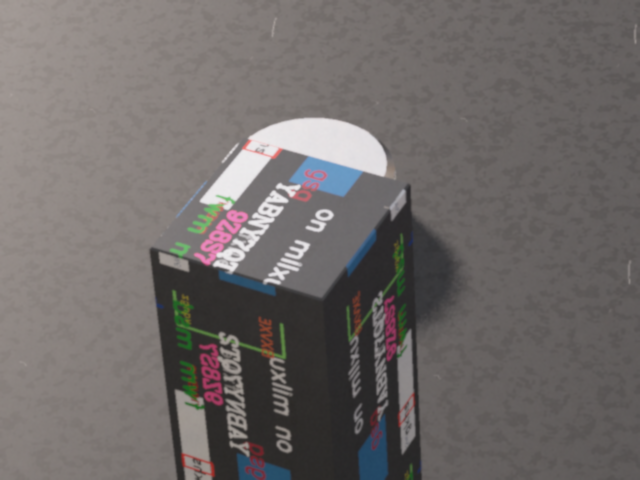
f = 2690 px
**Question:** Compared with the point at (387, 381), is the point at (622, 322) farther from the camera? (yes/no)
**Answer:** Yes.

**Question:** Compared with the point at (342, 409), is the point at (61, 76) farther from the camera? (yes/no)
**Answer:** Yes.

**Question:** How far does the camera sit from the point at (14, 300), in metres? A rough figure will do.
**Answer:** The depth is 1.3 m.

**Question:** depth of the point at (58, 265)
Give it in metres. A rough figure will do.
**Answer:** 1.3 m from the camera.

